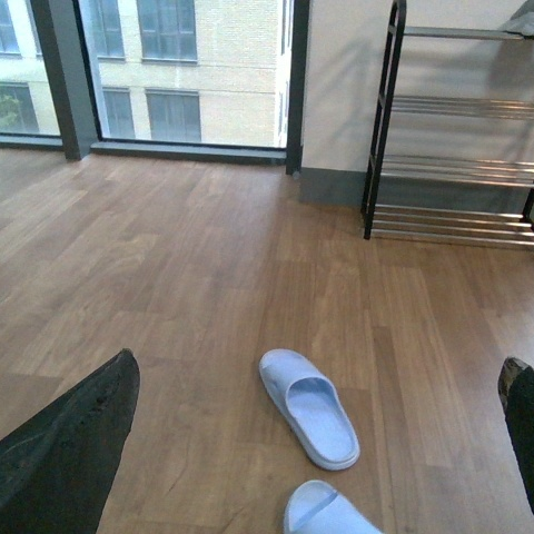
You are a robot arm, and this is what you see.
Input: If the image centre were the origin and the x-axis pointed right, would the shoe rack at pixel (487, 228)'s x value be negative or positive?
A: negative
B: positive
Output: B
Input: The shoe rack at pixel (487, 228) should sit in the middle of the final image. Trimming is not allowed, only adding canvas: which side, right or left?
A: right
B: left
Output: A
